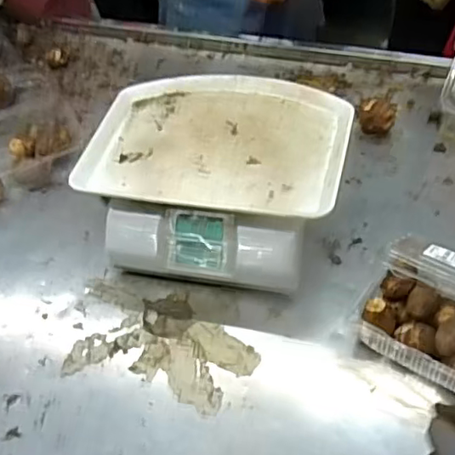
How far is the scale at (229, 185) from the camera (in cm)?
73.4
